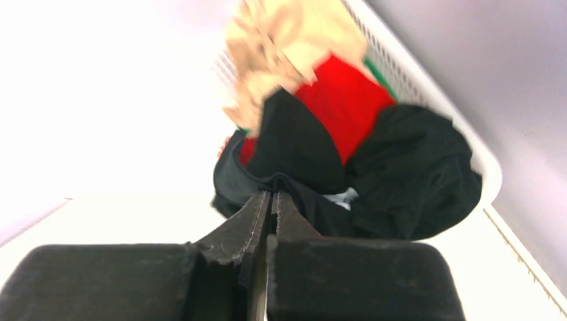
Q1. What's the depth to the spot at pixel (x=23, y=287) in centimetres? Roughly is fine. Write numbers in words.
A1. three centimetres

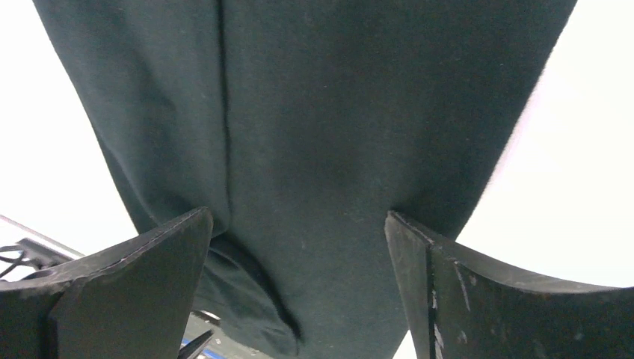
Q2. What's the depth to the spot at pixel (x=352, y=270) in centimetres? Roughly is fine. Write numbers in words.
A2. seventeen centimetres

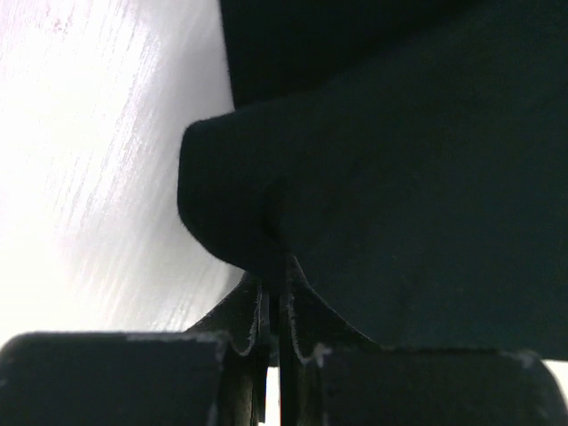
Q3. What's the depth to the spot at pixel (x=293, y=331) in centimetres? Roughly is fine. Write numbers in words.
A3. eight centimetres

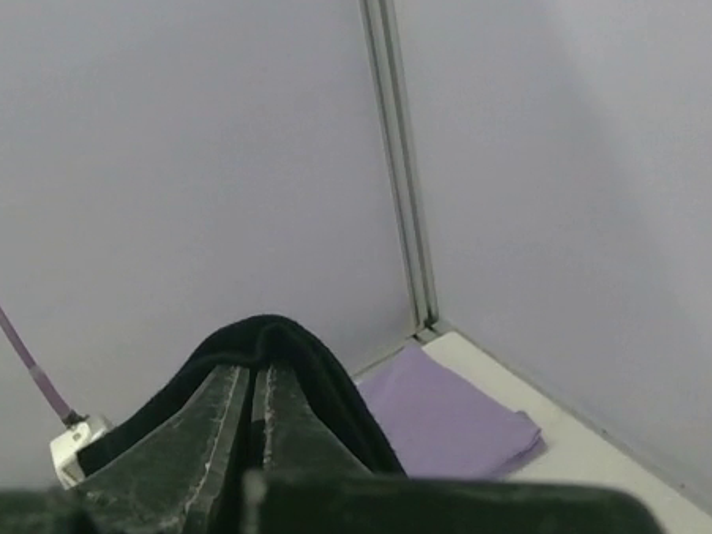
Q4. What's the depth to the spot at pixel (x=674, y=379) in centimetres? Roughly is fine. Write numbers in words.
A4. seventy-two centimetres

